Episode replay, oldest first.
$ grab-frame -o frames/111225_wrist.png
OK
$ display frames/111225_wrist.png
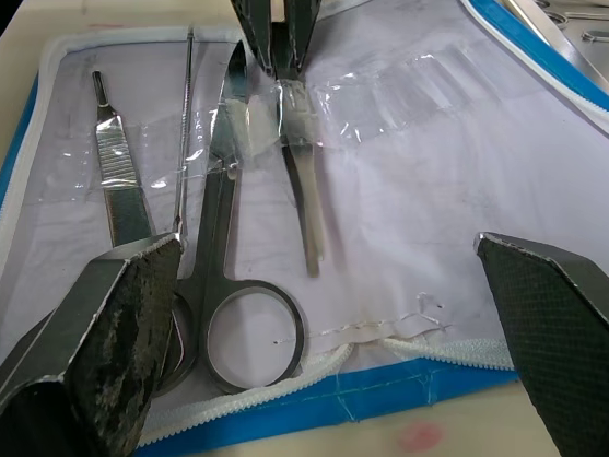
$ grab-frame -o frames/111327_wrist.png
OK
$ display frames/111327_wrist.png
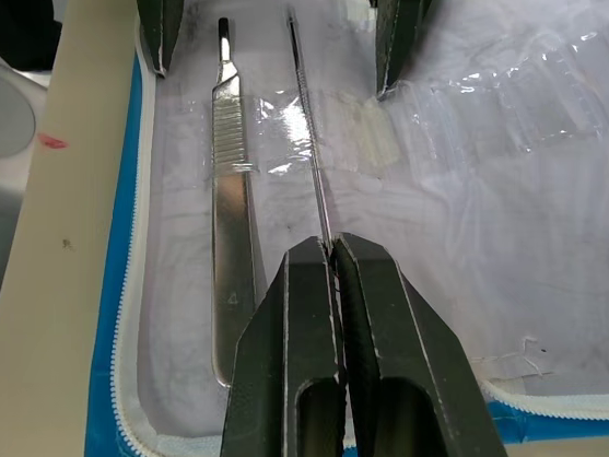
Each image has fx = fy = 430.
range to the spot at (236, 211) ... 12.3 cm
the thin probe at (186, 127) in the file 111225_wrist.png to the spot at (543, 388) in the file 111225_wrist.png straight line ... 11.3 cm
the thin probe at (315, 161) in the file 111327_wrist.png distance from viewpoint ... 12.9 cm
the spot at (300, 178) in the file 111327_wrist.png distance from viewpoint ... 12.6 cm
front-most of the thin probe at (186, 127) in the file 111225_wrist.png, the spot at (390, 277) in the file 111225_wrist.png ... the spot at (390, 277) in the file 111225_wrist.png
